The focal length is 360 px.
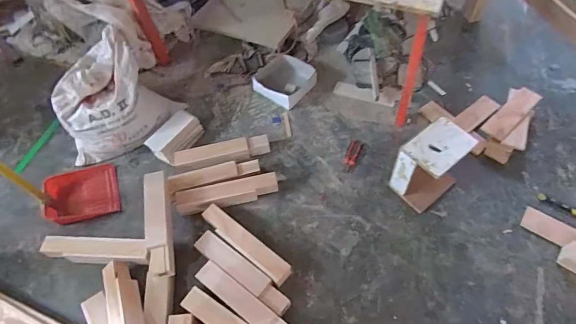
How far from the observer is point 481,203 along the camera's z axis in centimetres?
154.3

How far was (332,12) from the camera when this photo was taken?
2.108m

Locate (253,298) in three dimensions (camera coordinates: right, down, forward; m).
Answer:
(-0.126, 0.507, 1.359)

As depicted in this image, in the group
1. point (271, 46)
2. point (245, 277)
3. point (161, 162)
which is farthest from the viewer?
point (271, 46)

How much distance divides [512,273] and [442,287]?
0.287 metres

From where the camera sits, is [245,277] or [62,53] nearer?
[245,277]

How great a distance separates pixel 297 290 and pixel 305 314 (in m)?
0.094

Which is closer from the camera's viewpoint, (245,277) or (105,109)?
(245,277)

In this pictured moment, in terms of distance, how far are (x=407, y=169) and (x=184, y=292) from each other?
97.4 centimetres

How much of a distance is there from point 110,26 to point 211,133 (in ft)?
2.518

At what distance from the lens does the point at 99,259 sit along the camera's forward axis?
5.001ft

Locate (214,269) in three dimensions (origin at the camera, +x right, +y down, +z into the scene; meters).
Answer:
(-0.284, 0.418, 1.438)

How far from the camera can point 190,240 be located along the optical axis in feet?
5.365

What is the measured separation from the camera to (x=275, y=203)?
1641 mm

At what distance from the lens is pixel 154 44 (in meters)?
2.314

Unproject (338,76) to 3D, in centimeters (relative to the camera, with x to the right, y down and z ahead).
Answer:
(28.5, -47.4, 201.6)

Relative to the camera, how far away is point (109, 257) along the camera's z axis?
1515 mm

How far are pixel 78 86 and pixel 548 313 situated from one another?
215.1cm

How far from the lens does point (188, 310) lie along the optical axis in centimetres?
136.2

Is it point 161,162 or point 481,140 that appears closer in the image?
point 481,140

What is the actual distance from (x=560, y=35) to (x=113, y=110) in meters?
2.377

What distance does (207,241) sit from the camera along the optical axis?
149.8 cm

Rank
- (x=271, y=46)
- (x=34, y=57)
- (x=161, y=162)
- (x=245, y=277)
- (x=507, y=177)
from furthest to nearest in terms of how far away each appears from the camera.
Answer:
(x=34, y=57) → (x=271, y=46) → (x=161, y=162) → (x=507, y=177) → (x=245, y=277)
